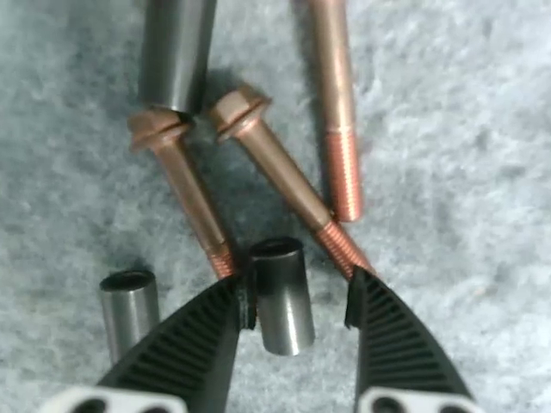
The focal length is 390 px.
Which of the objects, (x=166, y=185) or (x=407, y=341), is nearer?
(x=407, y=341)

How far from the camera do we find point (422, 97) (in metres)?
0.111

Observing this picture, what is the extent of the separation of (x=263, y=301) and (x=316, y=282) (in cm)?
2.4

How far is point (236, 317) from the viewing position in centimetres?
11.1

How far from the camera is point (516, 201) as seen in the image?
11.7 centimetres

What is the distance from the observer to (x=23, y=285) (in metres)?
0.143

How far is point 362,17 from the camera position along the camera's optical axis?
0.351ft

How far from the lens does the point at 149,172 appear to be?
126 millimetres

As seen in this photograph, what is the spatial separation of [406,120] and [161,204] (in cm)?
8.2

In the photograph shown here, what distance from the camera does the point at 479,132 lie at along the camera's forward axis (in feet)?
0.370

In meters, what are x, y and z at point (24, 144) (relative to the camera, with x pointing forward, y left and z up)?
(0.127, 0.085, 0.020)

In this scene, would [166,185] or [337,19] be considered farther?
[166,185]

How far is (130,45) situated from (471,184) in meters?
0.110

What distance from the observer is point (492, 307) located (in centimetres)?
12.8

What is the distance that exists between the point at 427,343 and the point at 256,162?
0.212 feet

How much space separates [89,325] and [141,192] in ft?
0.191

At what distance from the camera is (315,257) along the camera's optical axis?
129 millimetres

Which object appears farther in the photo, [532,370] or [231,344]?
[532,370]

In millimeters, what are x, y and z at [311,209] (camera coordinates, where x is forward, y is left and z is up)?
(117, -8, -1)

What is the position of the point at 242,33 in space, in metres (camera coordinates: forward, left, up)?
(0.111, 0.012, 0.049)
